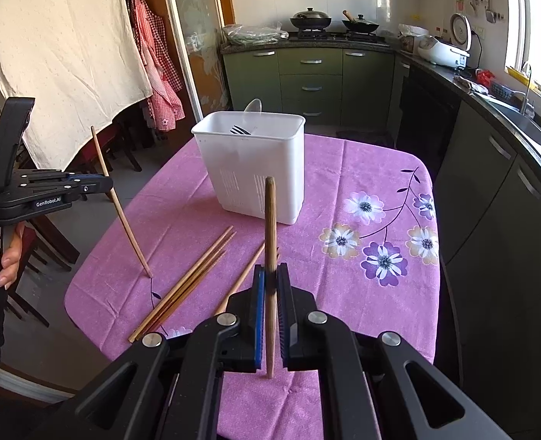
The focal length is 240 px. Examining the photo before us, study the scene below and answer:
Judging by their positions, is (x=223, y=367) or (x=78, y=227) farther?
(x=78, y=227)

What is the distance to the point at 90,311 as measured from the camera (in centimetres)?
29.1

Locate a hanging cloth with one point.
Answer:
[57, 50]

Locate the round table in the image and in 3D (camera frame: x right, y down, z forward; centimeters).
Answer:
(365, 289), at (12.6, 9.2, 28.7)

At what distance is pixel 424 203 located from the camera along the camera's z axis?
36.6cm

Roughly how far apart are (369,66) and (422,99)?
58.7 centimetres

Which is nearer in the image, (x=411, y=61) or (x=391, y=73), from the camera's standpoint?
(x=411, y=61)

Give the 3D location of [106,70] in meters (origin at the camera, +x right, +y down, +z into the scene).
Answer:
(-0.828, -0.756, 0.807)

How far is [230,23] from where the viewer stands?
1530 millimetres

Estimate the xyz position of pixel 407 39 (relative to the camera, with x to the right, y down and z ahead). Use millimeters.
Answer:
(943, -1225, 1058)

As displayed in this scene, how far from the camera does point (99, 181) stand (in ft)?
0.688

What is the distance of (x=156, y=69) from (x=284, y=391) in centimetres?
137.3

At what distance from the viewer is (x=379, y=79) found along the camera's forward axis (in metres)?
1.410

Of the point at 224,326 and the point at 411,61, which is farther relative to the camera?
the point at 411,61

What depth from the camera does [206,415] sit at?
0.042m

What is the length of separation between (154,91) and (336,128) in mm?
1430

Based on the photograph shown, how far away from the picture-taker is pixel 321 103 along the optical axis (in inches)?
65.90

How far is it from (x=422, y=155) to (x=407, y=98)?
0.405m

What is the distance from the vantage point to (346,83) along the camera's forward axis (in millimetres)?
1498
